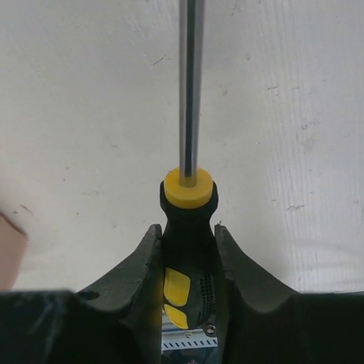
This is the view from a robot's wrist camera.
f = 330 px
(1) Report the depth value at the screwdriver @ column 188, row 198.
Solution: about 11.8 centimetres
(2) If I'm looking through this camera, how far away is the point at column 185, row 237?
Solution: about 12.6 centimetres
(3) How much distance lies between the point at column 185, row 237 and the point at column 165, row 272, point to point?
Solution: about 1.7 centimetres
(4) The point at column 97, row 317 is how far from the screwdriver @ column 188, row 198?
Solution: about 7.5 centimetres
